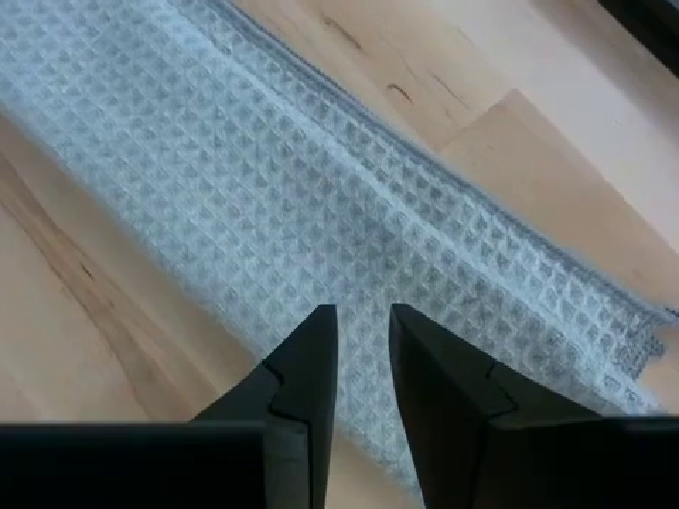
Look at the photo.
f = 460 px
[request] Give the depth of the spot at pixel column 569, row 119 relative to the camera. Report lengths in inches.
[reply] Around 7.2 inches.
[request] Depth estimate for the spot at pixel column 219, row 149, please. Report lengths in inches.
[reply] Around 6.8 inches.
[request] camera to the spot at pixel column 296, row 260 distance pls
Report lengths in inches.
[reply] Around 6.6 inches.
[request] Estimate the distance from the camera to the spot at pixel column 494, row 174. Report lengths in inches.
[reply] Around 7.1 inches.
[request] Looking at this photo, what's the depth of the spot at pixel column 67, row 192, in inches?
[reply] Around 7.0 inches.
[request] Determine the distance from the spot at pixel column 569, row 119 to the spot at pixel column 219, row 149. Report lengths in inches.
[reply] Around 5.4 inches.
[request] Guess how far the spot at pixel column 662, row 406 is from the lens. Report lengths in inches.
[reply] Around 6.6 inches.
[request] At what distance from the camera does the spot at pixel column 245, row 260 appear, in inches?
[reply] Around 6.6 inches.
